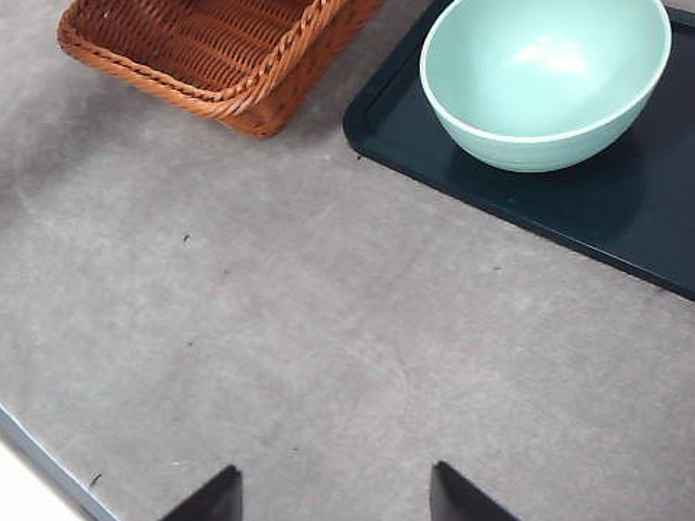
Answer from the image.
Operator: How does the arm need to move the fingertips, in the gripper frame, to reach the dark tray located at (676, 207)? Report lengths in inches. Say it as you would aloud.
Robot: right: seven inches, up: zero inches and forward: nine inches
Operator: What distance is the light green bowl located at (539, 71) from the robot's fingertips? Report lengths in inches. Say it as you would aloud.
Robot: thirteen inches
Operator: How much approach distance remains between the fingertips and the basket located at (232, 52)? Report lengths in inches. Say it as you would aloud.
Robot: sixteen inches
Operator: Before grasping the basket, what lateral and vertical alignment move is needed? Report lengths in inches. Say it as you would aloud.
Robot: left: three inches and up: three inches
